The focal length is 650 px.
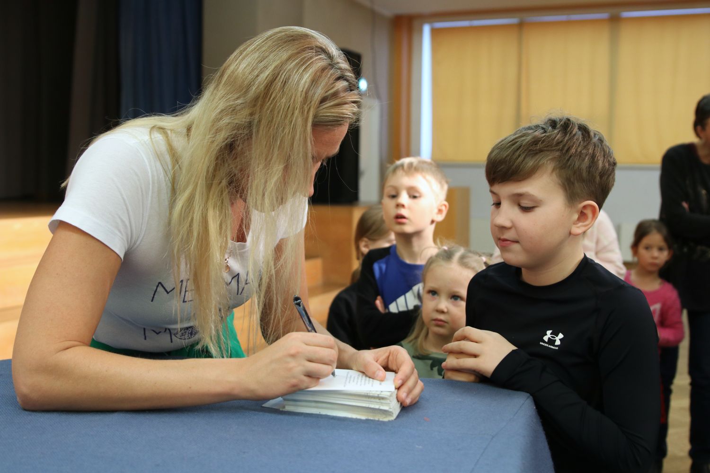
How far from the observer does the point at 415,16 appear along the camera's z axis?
23.6 ft

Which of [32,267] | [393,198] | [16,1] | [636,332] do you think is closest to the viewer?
[636,332]

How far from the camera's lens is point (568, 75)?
268 inches

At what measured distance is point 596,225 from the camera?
98.3 inches

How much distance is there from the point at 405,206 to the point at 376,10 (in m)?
5.11

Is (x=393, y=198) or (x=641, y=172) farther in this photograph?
(x=641, y=172)

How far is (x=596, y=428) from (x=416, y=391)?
11.5 inches

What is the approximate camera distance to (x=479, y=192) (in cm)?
717

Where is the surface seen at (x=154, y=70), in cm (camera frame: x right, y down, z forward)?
(-165, -137, 537)

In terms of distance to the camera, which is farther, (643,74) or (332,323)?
(643,74)

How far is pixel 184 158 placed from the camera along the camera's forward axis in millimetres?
1080

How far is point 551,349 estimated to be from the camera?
3.65 ft

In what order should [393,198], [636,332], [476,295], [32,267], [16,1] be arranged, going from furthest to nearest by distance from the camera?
[16,1]
[32,267]
[393,198]
[476,295]
[636,332]

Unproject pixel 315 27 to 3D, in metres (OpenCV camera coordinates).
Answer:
(-0.34, -1.80, 5.61)

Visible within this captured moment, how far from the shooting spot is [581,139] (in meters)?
1.18

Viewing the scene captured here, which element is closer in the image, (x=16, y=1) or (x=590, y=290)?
(x=590, y=290)

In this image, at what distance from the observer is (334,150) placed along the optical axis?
47.6 inches

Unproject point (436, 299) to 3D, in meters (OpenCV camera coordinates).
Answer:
(0.23, 0.18, 1.84)

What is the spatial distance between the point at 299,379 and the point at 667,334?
2.31 meters

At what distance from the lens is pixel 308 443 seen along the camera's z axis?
83cm

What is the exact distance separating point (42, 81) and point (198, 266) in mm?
6200

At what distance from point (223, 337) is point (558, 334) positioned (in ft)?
2.01

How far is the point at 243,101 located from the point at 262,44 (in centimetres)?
11
